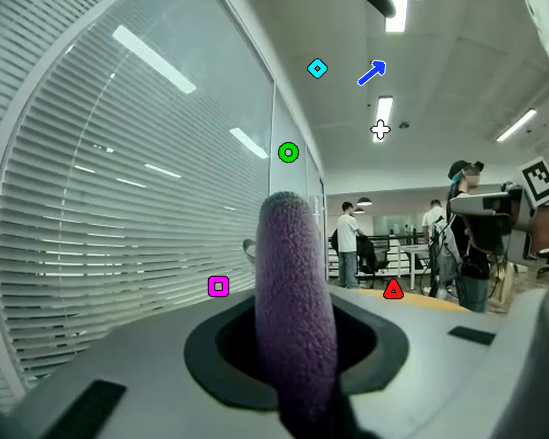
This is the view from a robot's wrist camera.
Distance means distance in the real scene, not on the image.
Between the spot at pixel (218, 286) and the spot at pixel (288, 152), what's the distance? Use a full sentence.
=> In the real scene, the spot at pixel (218, 286) and the spot at pixel (288, 152) are separated by 4.2 feet, point to point.
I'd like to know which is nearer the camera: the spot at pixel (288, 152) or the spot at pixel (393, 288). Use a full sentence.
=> Between the spot at pixel (288, 152) and the spot at pixel (393, 288), the one closer to the camera is the spot at pixel (288, 152).
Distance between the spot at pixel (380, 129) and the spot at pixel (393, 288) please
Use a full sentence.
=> The actual distance between the spot at pixel (380, 129) and the spot at pixel (393, 288) is close to 9.6 feet.
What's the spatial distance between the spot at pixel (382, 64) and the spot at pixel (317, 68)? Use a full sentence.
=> The actual distance between the spot at pixel (382, 64) and the spot at pixel (317, 68) is close to 3.8 feet.
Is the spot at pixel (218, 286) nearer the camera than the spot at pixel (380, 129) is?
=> yes
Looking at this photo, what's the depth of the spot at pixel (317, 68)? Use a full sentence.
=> From where the picture was taken, the spot at pixel (317, 68) is about 6.3 feet away.
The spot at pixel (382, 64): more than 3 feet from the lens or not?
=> yes
